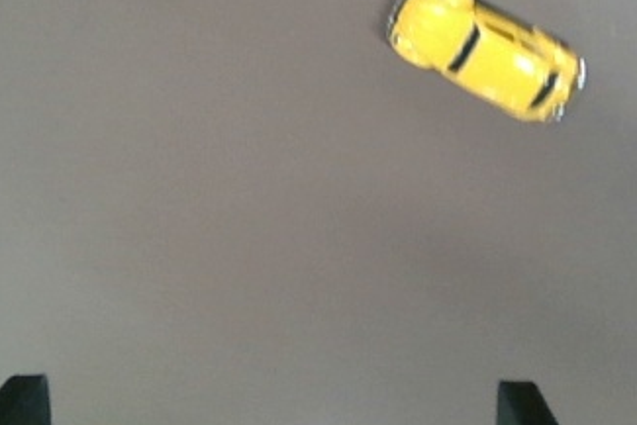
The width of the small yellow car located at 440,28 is 5 cm.
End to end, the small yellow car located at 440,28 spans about 11 cm.
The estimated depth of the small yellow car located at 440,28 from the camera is 41 cm.
